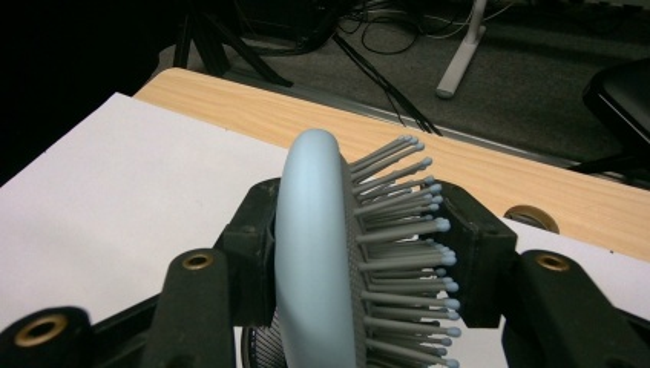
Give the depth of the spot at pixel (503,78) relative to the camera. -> approx. 1.350 m
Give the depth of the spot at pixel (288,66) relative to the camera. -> approx. 1.535 m
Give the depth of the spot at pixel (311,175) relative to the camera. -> approx. 0.077 m
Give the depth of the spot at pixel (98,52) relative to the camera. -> approx. 1.145 m
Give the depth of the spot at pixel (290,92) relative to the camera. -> approx. 1.427 m
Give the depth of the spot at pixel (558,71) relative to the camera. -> approx. 1.345 m
